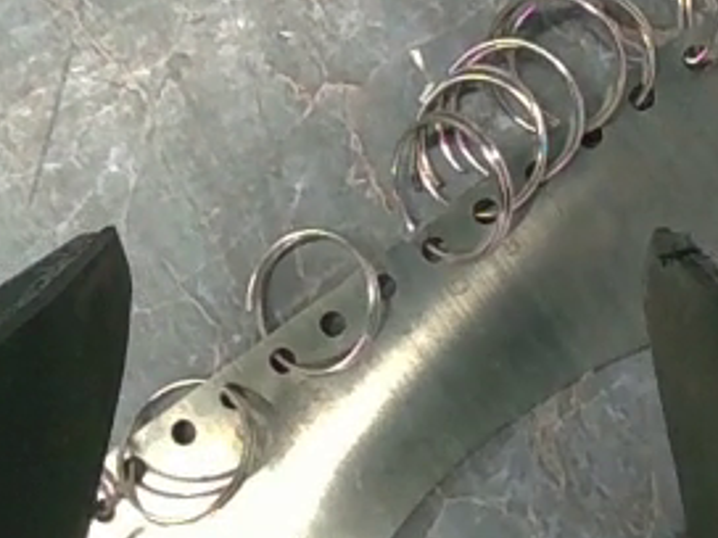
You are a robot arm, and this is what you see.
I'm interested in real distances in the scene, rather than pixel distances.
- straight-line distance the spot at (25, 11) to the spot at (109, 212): 37 millimetres
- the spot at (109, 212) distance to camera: 192 millimetres
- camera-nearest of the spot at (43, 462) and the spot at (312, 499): The spot at (43, 462)
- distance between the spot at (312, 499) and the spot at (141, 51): 79 millimetres
